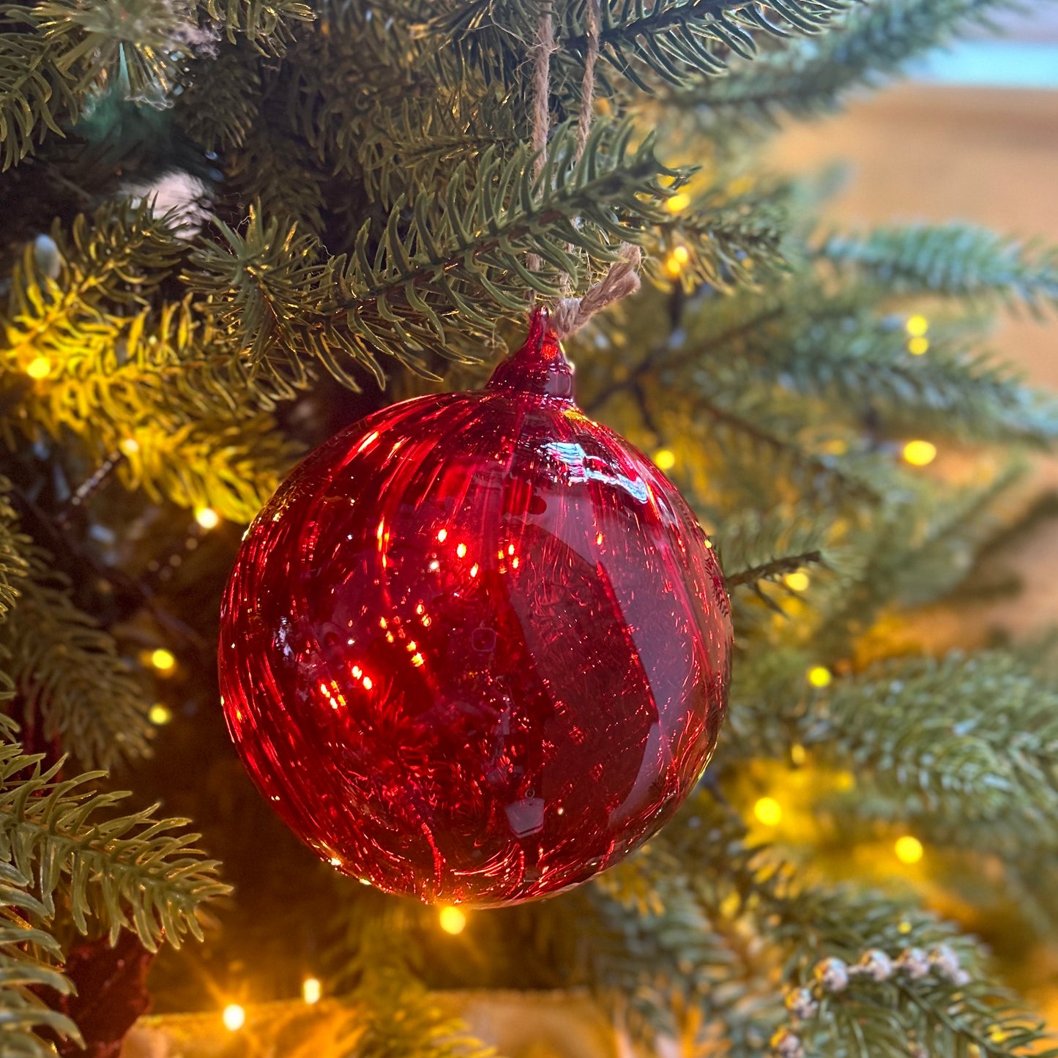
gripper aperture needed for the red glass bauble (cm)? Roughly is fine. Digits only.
10
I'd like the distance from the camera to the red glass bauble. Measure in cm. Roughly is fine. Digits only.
27
